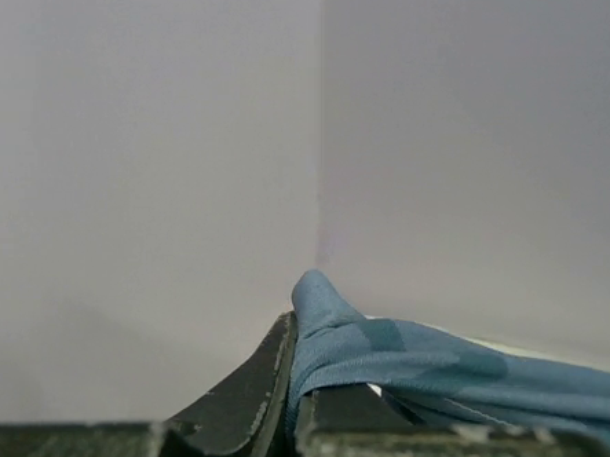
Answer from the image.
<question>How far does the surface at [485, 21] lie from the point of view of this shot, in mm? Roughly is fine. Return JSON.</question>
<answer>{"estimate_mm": 539}</answer>
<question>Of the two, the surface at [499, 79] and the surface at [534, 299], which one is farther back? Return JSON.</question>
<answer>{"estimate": "surface at [534, 299]"}</answer>
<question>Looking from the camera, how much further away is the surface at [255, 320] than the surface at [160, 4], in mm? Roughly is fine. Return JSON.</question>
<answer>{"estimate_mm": 121}</answer>
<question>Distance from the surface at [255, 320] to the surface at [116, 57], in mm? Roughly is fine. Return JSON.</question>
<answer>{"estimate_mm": 314}</answer>
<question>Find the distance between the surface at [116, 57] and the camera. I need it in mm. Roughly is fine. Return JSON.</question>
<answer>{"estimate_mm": 510}</answer>
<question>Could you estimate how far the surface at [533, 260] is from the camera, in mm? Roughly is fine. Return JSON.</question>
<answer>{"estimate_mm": 712}</answer>
